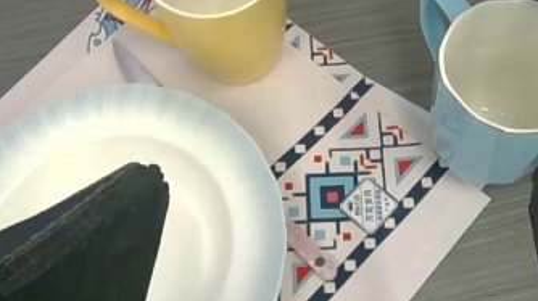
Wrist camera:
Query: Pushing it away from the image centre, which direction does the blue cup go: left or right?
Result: right
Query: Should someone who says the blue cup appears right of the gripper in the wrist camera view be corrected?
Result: no
